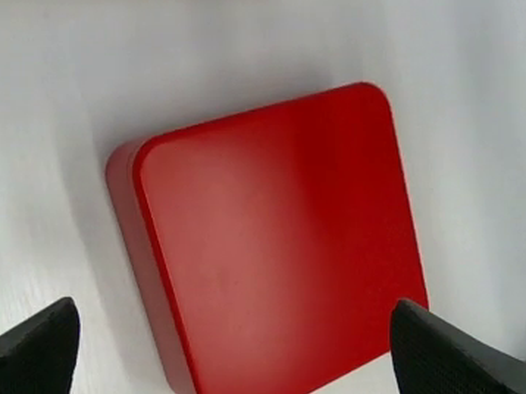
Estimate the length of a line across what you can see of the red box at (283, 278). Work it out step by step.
Actual size ≈ 17.8 cm
Endpoints: (240, 113), (312, 389)
Apparent size = √((312 - 240)² + (389 - 113)²) = 285 px
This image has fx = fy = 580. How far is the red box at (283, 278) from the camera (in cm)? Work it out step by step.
Distance = focal length · actual size / apparent size = 580 · 17.8 / 285 = 36.2 cm
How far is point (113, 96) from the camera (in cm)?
36.0
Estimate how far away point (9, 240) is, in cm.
34.0
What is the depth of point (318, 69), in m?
0.43
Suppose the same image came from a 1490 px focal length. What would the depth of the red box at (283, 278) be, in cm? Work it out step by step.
Distance = focal length · actual size / apparent size = 1490 · 17.8 / 285 = 93.1 cm
